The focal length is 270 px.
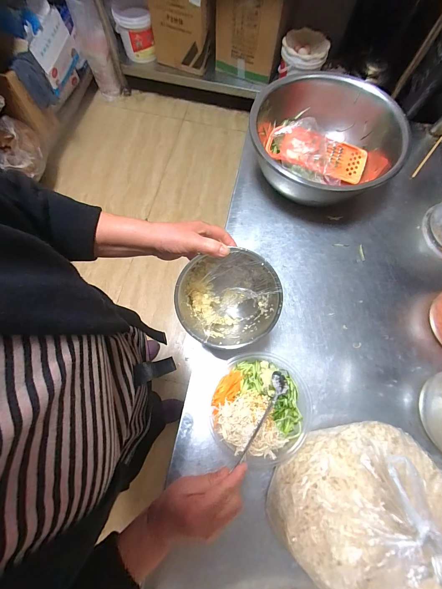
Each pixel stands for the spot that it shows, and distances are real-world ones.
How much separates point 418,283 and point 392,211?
0.190 m

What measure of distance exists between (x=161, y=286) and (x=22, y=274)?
1.206m

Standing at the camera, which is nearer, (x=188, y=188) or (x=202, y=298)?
(x=202, y=298)

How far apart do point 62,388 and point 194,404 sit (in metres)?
1.060

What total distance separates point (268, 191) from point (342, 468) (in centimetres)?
56.3

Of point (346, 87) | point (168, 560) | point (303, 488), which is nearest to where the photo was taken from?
point (303, 488)

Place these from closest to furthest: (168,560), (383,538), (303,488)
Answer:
(383,538), (303,488), (168,560)

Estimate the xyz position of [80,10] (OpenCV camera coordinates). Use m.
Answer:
(-0.777, -1.573, 1.480)

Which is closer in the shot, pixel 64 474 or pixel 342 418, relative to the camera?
pixel 64 474

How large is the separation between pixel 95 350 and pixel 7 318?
3.83 inches

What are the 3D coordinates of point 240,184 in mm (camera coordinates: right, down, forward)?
(47, -268, 650)

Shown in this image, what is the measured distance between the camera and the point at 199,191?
5.391 feet

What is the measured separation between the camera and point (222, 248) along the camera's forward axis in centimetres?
35.6

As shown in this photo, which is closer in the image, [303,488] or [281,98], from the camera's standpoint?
[303,488]

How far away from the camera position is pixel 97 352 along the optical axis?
0.273m

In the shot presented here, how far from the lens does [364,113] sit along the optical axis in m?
0.641

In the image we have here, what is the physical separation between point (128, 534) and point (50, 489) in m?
0.193

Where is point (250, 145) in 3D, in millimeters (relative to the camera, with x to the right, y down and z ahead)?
(71, -362, 649)

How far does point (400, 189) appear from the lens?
0.673 meters

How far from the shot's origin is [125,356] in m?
0.354

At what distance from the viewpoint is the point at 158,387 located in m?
1.239

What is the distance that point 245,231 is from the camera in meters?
0.613

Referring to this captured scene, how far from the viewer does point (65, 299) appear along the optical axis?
0.794 feet
